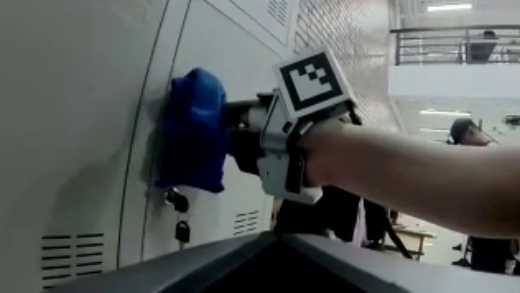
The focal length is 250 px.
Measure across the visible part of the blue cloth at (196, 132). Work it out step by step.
Physical size ≈ 14.5 cm
Edges: (190, 187), (204, 69)
Size in the image = √((204 - 190)² + (187 - 69)²) = 119 px
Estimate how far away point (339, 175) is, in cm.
24.8
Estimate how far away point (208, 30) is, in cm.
34.5
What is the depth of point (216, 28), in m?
0.36
